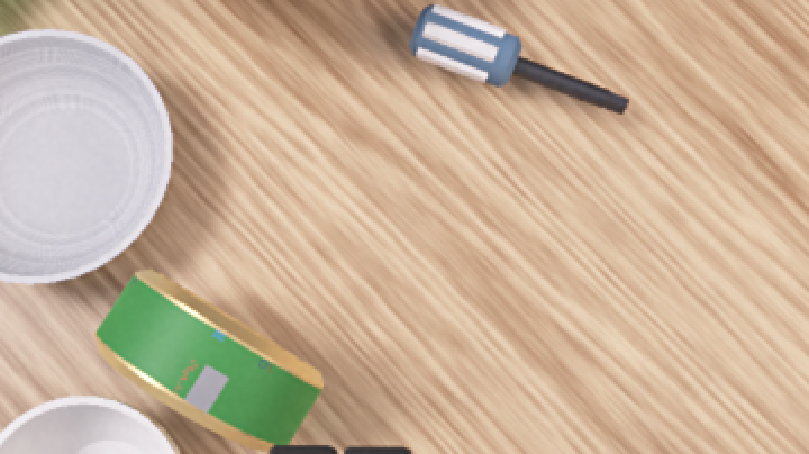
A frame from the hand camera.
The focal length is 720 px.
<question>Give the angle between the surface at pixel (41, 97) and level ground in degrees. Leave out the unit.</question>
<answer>33</answer>
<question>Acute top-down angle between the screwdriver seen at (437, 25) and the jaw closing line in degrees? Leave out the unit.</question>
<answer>21</answer>
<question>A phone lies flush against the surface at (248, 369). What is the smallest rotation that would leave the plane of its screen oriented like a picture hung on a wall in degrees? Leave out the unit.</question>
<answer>63</answer>
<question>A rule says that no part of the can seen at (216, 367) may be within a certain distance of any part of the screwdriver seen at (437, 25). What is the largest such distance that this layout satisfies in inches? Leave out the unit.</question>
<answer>5.7</answer>
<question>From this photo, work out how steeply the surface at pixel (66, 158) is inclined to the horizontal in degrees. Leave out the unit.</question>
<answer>0</answer>
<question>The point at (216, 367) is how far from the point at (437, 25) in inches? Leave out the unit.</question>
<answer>7.2</answer>
